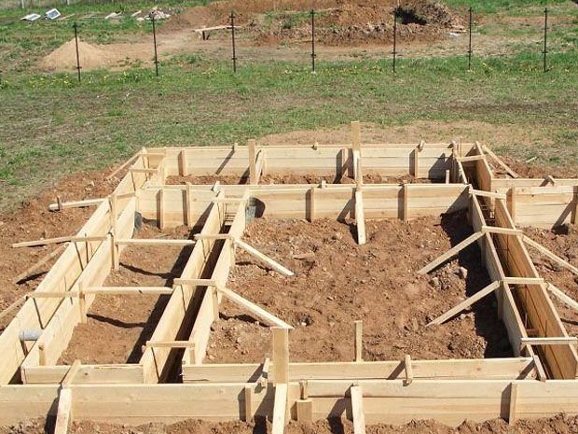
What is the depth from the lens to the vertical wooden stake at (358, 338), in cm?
830.9
